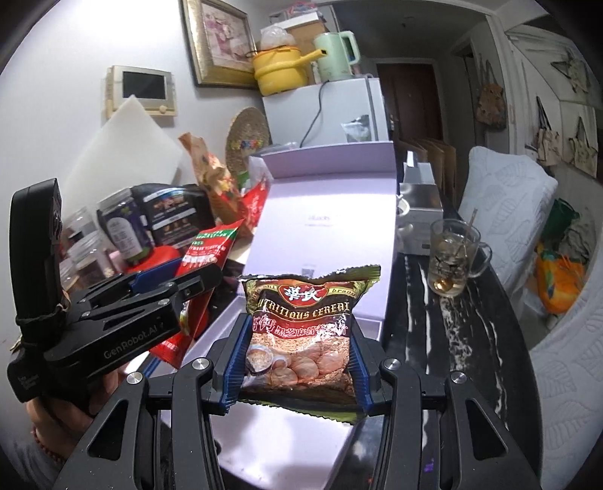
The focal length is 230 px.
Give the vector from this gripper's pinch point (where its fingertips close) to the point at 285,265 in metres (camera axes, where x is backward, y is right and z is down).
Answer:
(-0.206, -0.017, -0.024)

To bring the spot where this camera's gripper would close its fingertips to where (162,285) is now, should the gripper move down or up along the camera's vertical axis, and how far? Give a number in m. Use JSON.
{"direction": "up", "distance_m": 0.019}

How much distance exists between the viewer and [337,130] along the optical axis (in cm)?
83.6

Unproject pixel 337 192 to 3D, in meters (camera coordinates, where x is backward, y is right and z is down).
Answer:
(-0.346, 0.063, -0.100)

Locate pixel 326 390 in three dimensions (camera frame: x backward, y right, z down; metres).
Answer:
(-0.078, 0.011, 0.051)

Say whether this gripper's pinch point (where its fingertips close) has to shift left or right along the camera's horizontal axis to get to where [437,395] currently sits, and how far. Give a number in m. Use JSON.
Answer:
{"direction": "right", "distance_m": 0.046}

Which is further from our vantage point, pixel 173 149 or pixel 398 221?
pixel 173 149

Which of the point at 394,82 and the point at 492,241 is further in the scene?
the point at 394,82

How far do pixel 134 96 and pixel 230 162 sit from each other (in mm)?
335

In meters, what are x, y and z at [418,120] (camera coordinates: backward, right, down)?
(-2.734, 1.862, -2.081)

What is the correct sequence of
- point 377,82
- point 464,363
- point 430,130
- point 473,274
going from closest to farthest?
point 464,363 → point 473,274 → point 377,82 → point 430,130

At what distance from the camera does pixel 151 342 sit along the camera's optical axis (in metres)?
0.095

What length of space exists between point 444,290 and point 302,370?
343 millimetres

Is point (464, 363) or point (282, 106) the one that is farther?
point (282, 106)

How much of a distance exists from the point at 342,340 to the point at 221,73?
925 mm

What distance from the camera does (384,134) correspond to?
31.01 inches

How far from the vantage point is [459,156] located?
7.967 feet

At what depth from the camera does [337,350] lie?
0.280 feet

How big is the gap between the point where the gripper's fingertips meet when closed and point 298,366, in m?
0.048

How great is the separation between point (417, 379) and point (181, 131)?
76.2cm

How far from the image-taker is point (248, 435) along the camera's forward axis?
0.682 ft

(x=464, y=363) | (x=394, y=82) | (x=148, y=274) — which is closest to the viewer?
(x=148, y=274)

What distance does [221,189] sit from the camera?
369mm

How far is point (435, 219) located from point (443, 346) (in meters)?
0.238

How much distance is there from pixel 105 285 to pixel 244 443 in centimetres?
22.1

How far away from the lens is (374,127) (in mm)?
787

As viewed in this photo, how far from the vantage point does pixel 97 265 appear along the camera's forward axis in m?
0.229
